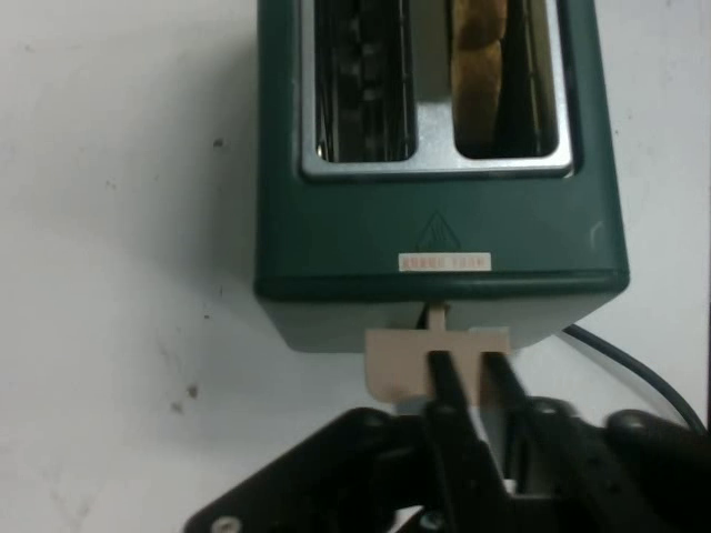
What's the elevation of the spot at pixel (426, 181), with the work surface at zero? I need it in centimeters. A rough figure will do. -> roughly 16 cm
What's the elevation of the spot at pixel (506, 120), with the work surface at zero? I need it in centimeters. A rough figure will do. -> roughly 13 cm
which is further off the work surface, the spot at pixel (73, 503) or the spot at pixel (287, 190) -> the spot at pixel (287, 190)
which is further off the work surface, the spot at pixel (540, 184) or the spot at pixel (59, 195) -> the spot at pixel (540, 184)
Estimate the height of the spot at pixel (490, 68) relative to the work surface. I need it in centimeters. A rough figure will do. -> roughly 18 cm
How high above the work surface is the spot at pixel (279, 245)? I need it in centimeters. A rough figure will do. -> roughly 16 cm
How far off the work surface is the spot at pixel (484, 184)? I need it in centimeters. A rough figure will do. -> roughly 16 cm
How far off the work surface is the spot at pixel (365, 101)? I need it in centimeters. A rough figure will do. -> roughly 8 cm
